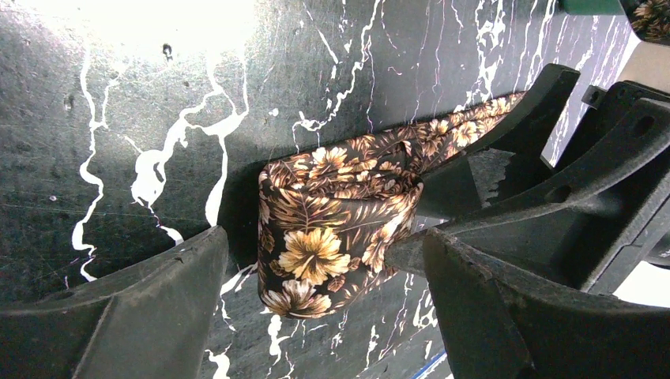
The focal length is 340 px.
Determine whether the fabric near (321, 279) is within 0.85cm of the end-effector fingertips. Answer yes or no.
no

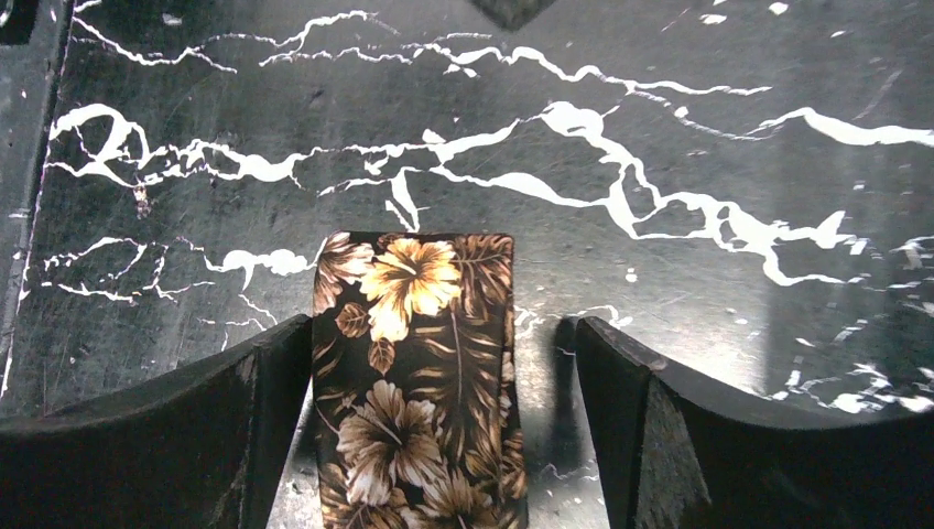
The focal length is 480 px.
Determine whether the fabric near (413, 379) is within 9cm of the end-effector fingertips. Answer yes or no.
yes

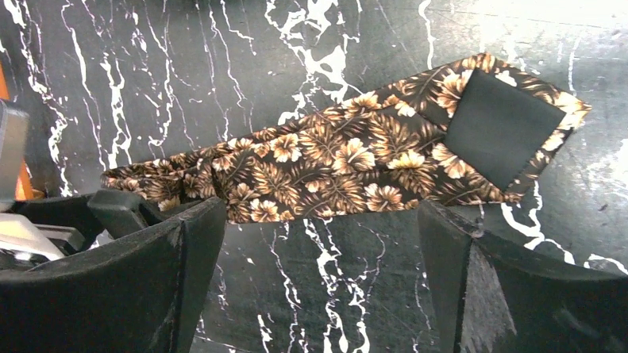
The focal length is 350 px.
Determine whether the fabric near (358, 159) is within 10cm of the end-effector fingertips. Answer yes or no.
yes

